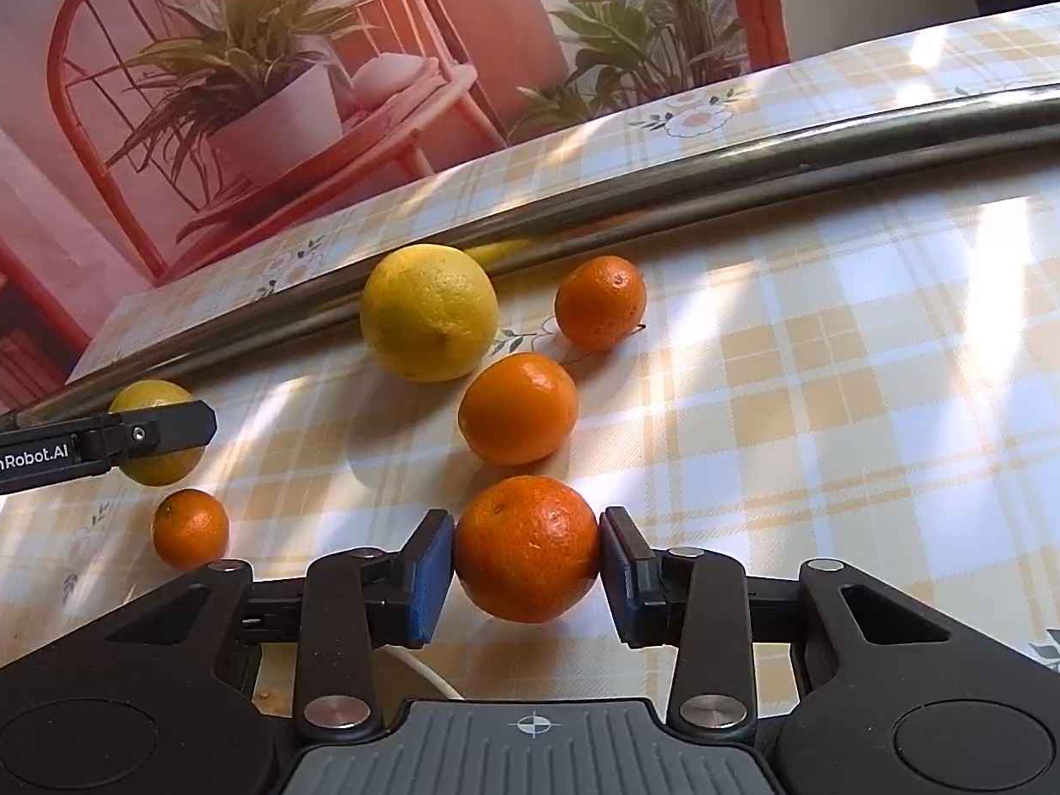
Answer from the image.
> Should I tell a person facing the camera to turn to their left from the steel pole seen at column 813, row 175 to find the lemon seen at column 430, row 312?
no
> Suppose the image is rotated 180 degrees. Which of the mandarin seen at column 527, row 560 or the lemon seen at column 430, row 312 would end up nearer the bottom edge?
the lemon
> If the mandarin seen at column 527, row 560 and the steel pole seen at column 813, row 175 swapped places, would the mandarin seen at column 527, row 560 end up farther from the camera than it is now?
yes
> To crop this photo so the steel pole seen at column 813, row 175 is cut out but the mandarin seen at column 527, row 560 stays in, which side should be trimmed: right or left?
right
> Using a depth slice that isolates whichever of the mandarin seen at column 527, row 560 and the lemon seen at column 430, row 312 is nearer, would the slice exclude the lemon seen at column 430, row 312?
yes
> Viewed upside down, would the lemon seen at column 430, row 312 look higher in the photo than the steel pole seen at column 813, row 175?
yes
